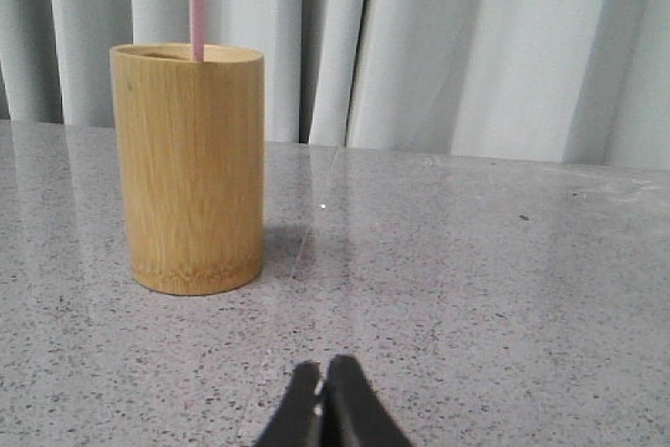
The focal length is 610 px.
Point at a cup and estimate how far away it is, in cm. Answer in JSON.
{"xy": [189, 116], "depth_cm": 30.3}
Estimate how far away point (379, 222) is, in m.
0.47
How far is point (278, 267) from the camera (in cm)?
38.7
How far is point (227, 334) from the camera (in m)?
0.31
